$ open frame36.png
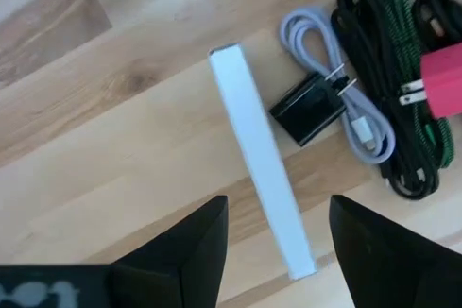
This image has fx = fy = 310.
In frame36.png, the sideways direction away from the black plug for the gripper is left.
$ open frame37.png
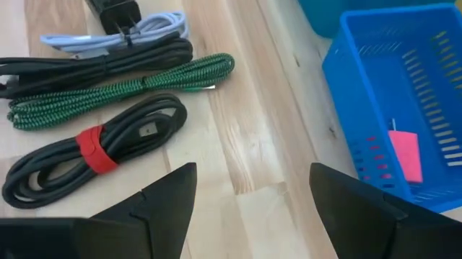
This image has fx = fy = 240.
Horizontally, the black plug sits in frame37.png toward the left.
